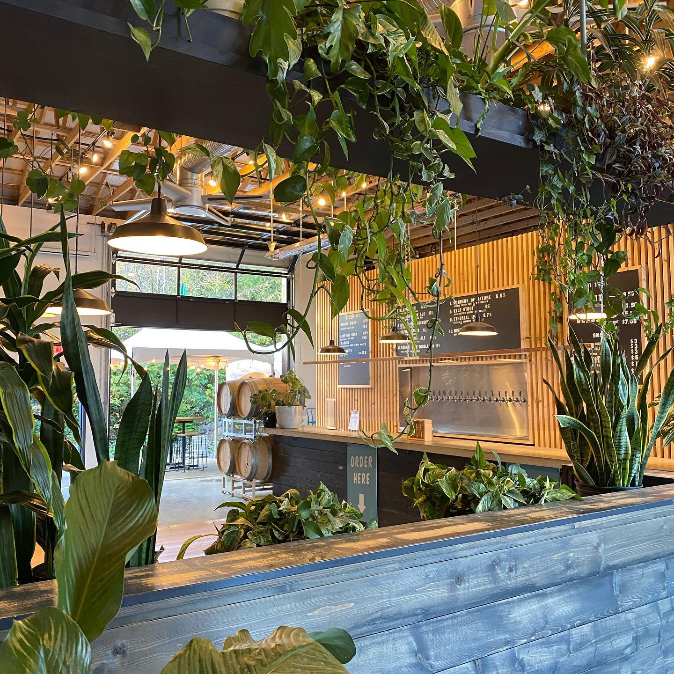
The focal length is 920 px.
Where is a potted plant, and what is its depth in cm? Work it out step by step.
Pixel: (283, 521)
Endpoints: (185, 541), (373, 518)
Size in the image = √((373 − 185)² + (541 − 518)²) = 189 px
Real size ≈ 100.0 cm
Depth = focal length × real size / size in the image = 920 × 100.0 / 189 = 486.8 cm
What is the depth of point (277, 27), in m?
4.163
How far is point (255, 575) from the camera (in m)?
4.451
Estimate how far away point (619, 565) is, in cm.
515.2
